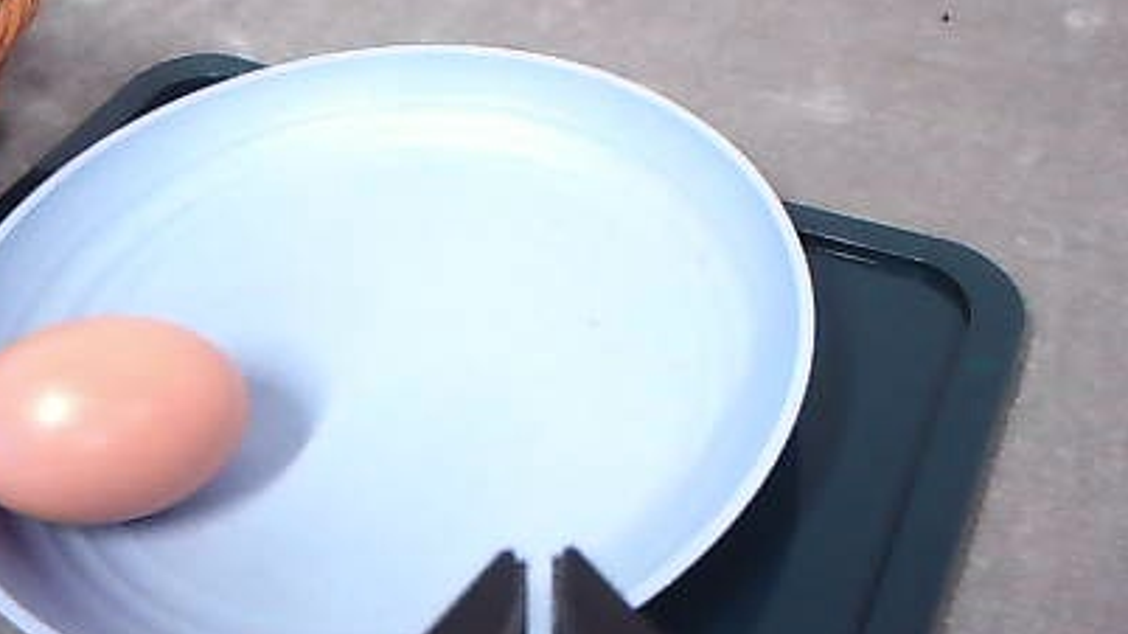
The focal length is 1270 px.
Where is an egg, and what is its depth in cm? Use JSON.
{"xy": [102, 419], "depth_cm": 25.1}
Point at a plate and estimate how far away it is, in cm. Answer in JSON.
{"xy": [506, 298], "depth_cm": 31.5}
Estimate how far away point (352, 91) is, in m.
0.352
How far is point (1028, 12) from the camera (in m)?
0.396
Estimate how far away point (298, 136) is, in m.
0.349
